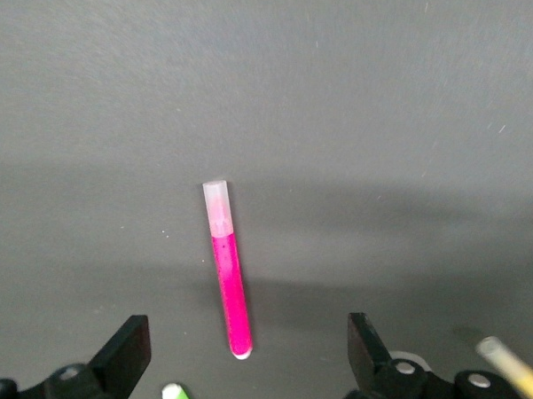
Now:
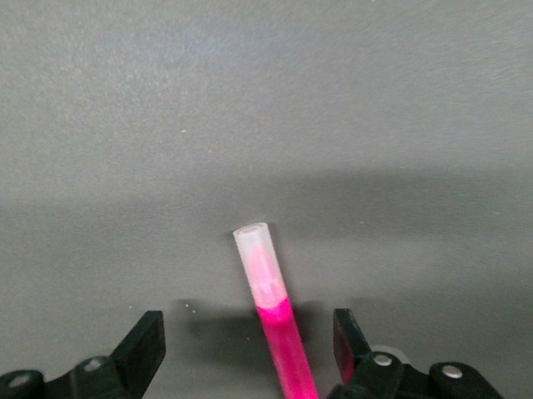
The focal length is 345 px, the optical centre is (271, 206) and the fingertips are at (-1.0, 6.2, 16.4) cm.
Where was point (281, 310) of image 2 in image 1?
[228, 241]
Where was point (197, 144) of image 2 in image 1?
[186, 119]
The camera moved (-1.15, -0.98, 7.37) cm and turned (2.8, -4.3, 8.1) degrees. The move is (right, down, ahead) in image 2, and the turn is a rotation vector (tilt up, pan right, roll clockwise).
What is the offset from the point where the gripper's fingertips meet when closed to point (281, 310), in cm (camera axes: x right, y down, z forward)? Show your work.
Match in image 1: (228, 241)
Lens distortion: small
Without the rotation = (228, 241) rotated by (-2.8, 4.3, -8.1) degrees = (260, 262)
Parallax in y = 262 - 310 = -48 px
Pixels from centre = 262 - 206 = 56 px
Depth = (focal length * move down - pixels from centre * move ahead) / parallax = (345 * (-0.98) - 56 * 7.37) / (-48) = (-338.1 - 412.72) / (-48) = -750.82 / (-48) = 15.6 cm
Right of the camera = (x - centre x) * depth / focal length = (281 - 271) * 15.6 / 345 = 0.5 cm
Down from the camera = (y - centre y) * depth / focal length = (310 - 206) * 15.6 / 345 = 4.7 cm
Offset = (right, down, depth) - fingertips = (0.5, 4.7, 15.6) - (-1.0, 6.2, 16.4) = (1.5, -1.5, -0.8) cm
Between the fingers? maybe
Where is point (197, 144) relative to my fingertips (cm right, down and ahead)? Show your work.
Match in image 1: (186, 119)
Lens distortion: small
Without the rotation = (186, 119) rotated by (-2.8, 4.3, -8.1) degrees = (204, 149)
Parallax in x = 204 - 197 = 7 px, too small to triangulate
Depth: about 14.8 cm
Right of the camera = (x - centre x) * depth / focal length = (197 - 271) * 14.8 / 345 = -3.2 cm
Down from the camera = (y - centre y) * depth / focal length = (144 - 206) * 14.8 / 345 = -2.7 cm
Offset = (right, down, depth) - fingertips = (-3.2, -2.7, 14.8) - (-1.0, 6.2, 16.4) = (-2.2, -8.9, -1.6) cm
Between the fingers? no
